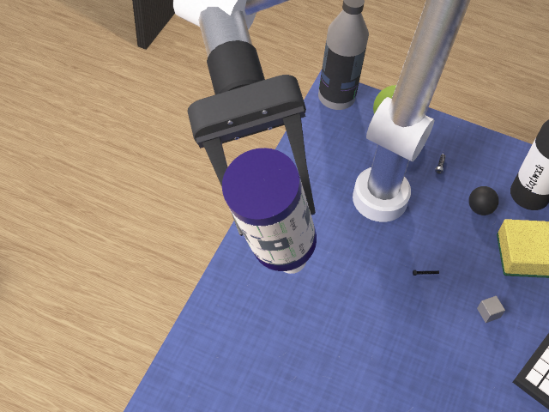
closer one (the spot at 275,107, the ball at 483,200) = The spot at 275,107.
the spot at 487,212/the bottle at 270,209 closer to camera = The bottle at 270,209.
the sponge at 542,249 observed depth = 107 cm.
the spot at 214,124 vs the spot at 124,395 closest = The spot at 214,124.
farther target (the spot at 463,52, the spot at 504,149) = The spot at 463,52.
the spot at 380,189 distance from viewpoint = 109 cm.
